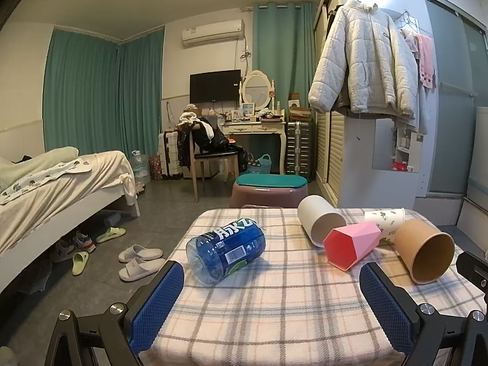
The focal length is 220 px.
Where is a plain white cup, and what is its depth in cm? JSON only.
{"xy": [321, 220], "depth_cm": 35.5}
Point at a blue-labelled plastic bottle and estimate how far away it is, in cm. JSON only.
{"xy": [227, 251], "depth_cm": 28.2}
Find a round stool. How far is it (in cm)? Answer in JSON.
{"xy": [269, 190], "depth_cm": 84.8}
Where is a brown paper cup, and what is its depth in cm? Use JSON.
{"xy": [424, 251], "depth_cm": 30.4}
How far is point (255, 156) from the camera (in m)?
2.66
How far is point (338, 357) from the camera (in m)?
0.17
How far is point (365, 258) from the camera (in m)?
0.34
